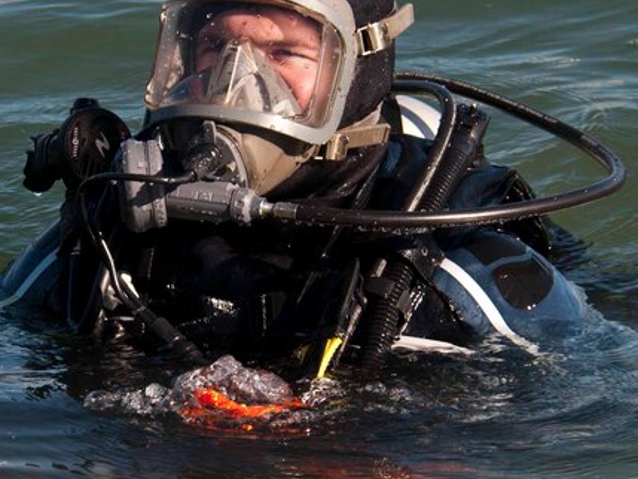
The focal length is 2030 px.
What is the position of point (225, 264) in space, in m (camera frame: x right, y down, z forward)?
(-0.21, 0.05, 4.48)

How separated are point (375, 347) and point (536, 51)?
3.28 m

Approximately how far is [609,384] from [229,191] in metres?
0.99

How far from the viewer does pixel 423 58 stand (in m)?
7.25

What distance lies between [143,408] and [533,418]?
2.74ft

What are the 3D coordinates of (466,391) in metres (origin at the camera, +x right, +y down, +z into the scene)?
(0.32, 0.33, 4.39)

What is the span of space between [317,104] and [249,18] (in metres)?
0.25

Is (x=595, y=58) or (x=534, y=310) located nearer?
(x=534, y=310)

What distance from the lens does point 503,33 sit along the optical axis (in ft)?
24.7

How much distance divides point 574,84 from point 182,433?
3.19 metres

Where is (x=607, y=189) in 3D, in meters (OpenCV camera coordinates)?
(0.60, -0.10, 4.29)

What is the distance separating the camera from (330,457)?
4.17 metres

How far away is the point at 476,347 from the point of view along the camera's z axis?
4403mm

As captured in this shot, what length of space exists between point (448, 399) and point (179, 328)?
24.3 inches

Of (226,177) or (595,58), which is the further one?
(595,58)

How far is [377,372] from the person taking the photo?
14.3 ft

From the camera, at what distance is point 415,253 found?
4.36 metres

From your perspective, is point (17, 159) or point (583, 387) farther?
point (17, 159)

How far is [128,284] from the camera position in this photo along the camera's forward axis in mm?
4453

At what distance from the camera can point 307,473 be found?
13.5 ft

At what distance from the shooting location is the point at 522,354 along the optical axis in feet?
14.4
